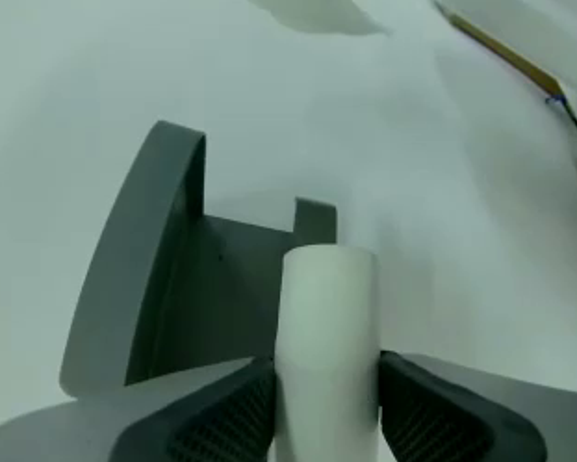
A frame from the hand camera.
<question>How much distance separates the camera from the surface at (76, 275)?</question>
<answer>Looking through the camera, the surface at (76, 275) is about 0.160 m away.</answer>
<question>Which of the surface at (364, 308) and the surface at (127, 78) is at the front, depth-wise?</question>
<answer>Of the surface at (364, 308) and the surface at (127, 78), the lower depth value goes to the surface at (364, 308).</answer>
<question>distance from camera to the surface at (238, 99)?</question>
<answer>The surface at (238, 99) sits 0.246 m from the camera.</answer>
